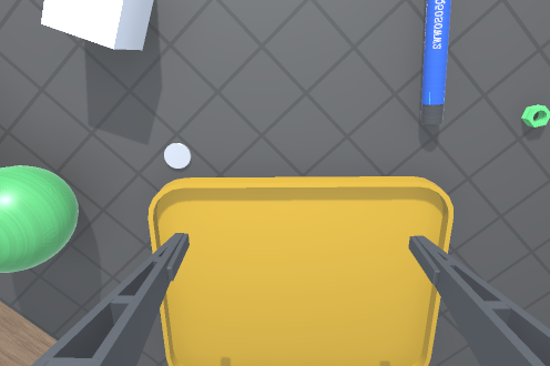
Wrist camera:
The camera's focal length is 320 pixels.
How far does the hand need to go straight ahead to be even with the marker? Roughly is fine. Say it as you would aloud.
seventy-two millimetres
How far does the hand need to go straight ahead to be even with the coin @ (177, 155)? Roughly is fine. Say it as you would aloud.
eighty millimetres
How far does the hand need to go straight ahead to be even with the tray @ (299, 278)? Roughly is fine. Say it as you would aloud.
seventy-nine millimetres
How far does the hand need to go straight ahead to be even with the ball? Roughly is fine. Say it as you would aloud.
twenty-three millimetres
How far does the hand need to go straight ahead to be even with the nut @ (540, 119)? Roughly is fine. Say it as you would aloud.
eighty-two millimetres
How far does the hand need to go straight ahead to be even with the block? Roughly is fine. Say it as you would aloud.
forty-five millimetres
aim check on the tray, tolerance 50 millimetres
no
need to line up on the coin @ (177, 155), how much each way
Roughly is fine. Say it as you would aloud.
left: eighty-one millimetres, up: fifteen millimetres
